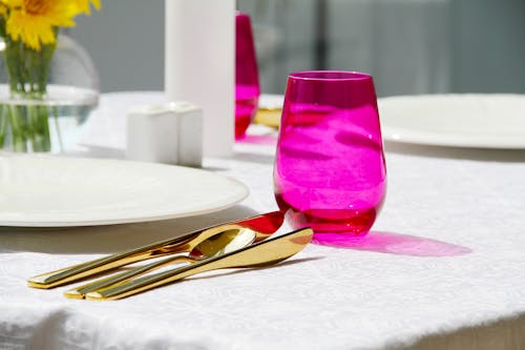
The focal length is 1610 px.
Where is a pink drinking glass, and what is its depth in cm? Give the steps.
Location: (331, 152)
Opposite edges: (327, 70), (333, 232)
Size in pixels = sqrt((333 - 327)**2 + (232 - 70)**2) = 162 px
True size ~ 11.3 cm
Distance from the camera = focal length * true size / size in pixels = 1610 * 11.3 / 162 = 112.3 cm
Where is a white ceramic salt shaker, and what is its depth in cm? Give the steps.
Location: (166, 134)
Opposite edges: (127, 134), (202, 135)
Size in pixels = sqrt((202 - 127)**2 + (135 - 134)**2) = 75 px
True size ~ 6.7 cm
Distance from the camera = focal length * true size / size in pixels = 1610 * 6.7 / 75 = 143.8 cm
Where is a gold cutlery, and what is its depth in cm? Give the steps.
Location: (158, 249)
Opposite edges: (27, 283), (281, 218)
Size in pixels = sqrt((281 - 27)**2 + (283 - 218)**2) = 262 px
True size ~ 17.2 cm
Distance from the camera = focal length * true size / size in pixels = 1610 * 17.2 / 262 = 105.7 cm
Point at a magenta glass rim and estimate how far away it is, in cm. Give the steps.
Location: (330, 76)
Opposite edges: (290, 75), (371, 76)
Size in pixels = sqrt((371 - 290)**2 + (76 - 75)**2) = 81 px
True size ~ 5.8 cm
Distance from the camera = focal length * true size / size in pixels = 1610 * 5.8 / 81 = 115.3 cm
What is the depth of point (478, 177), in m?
1.43
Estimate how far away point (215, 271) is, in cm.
104.2
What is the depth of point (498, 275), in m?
1.05
